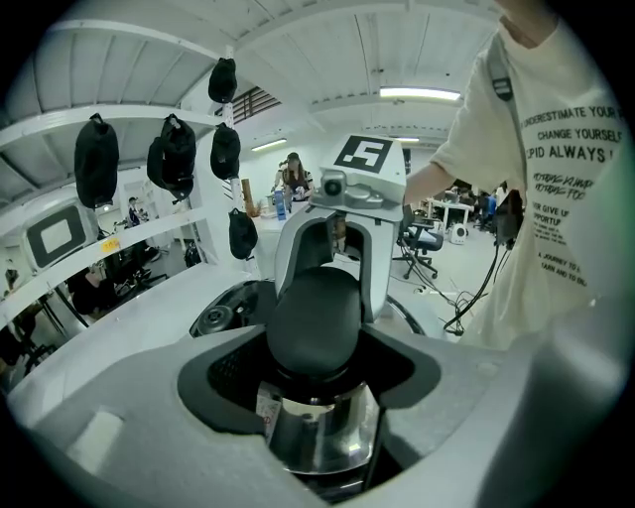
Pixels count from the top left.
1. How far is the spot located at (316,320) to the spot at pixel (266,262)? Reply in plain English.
The distance of the spot located at (316,320) from the spot at pixel (266,262) is about 2.038 m.
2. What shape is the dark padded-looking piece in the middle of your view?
A rounded oval.
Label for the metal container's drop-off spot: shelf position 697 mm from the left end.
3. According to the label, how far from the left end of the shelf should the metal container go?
The label says it should go 697 mm from the left end of the shelf.
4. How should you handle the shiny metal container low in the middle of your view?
Grip it gently but firmly and keep it upright, in case there is something inside.
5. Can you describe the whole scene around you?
You are in a bright white workshop or office with a high ceiling and strip lights. A person in a cream T-shirt with printed text stands close by on the right, and black bags hang on the left. Further back there are other people, desks, an office chair and loose cables.
